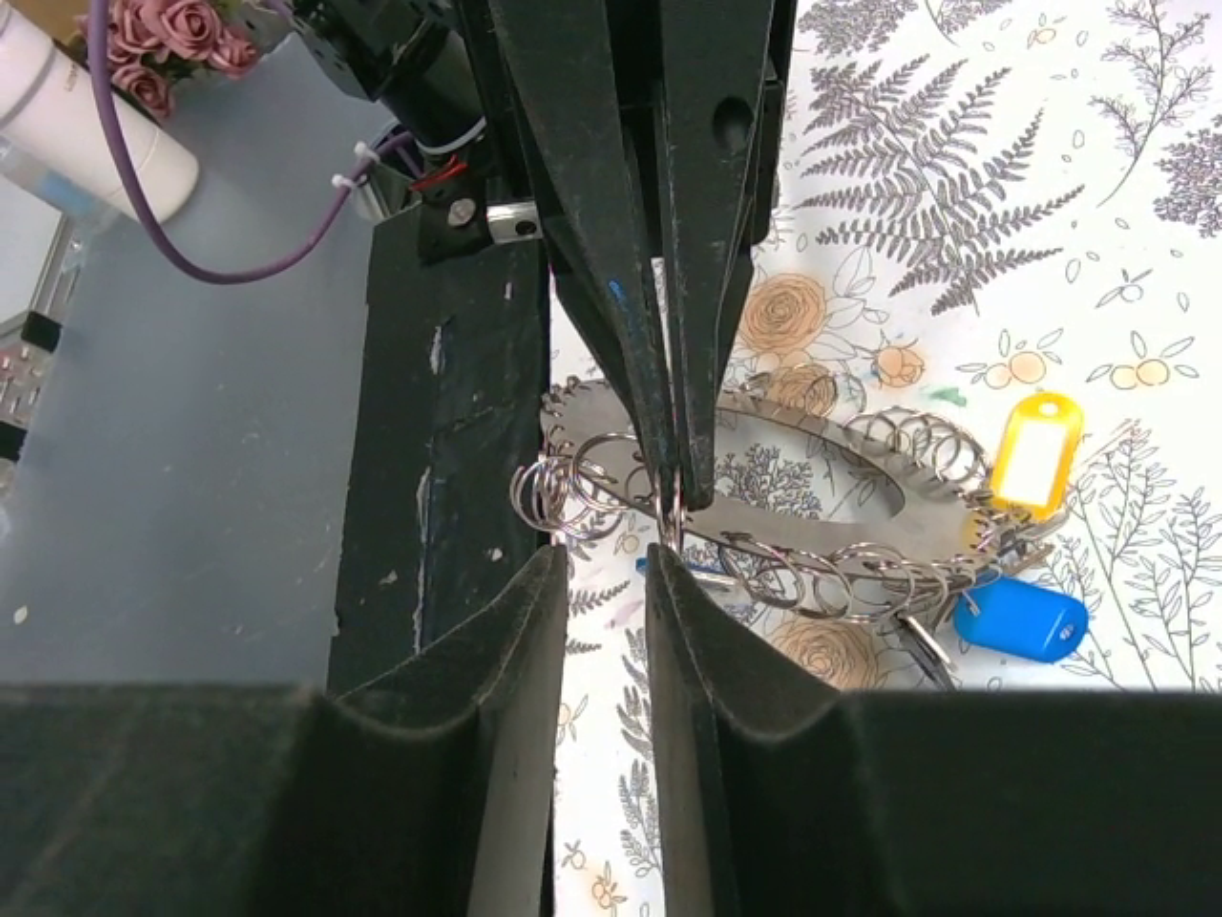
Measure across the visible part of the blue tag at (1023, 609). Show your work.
Real size ≈ 2.1 cm
Edge pixels: (1010, 653), (1031, 586)
Apparent size = √((1031 - 1010)² + (653 - 586)²) = 70 px
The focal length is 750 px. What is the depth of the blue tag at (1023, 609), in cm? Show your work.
Depth = focal length × real size / apparent size = 750 × 2.1 / 70 = 22.5 cm
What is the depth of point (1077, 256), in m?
0.27
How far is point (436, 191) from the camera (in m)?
0.46
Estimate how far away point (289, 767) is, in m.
0.03
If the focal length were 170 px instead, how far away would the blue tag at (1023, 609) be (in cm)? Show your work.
Depth = focal length × real size / apparent size = 170 × 2.1 / 70 = 5.1 cm
